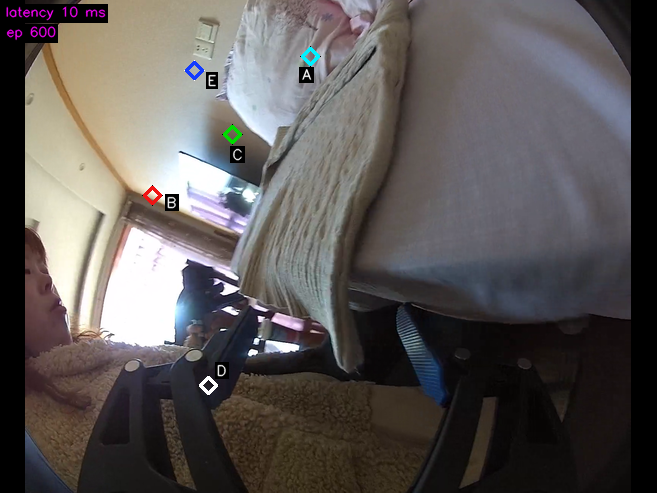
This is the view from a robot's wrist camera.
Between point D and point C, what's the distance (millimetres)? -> 1199mm
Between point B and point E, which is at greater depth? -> point B
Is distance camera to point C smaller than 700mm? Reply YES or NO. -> NO
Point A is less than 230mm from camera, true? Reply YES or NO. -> NO
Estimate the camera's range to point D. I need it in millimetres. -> 60mm
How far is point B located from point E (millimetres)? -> 2322mm
